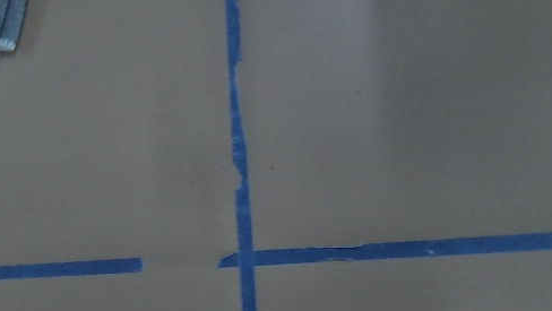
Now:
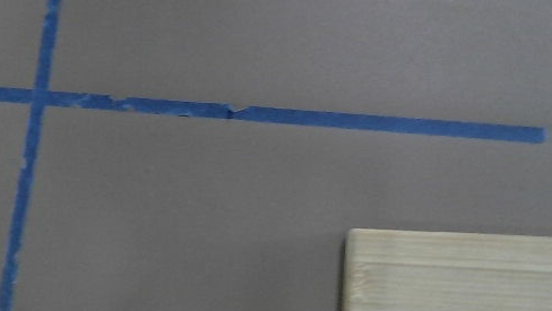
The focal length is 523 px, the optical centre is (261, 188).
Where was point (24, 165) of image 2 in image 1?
out of view
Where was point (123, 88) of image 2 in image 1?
out of view
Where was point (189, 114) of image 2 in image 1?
out of view
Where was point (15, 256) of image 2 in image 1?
out of view
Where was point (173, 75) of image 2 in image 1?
out of view
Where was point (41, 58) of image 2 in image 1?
out of view
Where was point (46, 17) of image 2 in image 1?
out of view
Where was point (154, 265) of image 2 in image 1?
out of view
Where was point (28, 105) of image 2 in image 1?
out of view
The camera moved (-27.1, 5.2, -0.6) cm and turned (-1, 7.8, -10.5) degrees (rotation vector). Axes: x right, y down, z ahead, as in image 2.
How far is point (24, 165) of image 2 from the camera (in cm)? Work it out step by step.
Match in image 1: out of view, so can't triangulate
Depth by eye ≈ 34.4 cm
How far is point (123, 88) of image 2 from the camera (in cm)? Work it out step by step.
Match in image 1: out of view, so can't triangulate
Depth by eye ≈ 34.6 cm
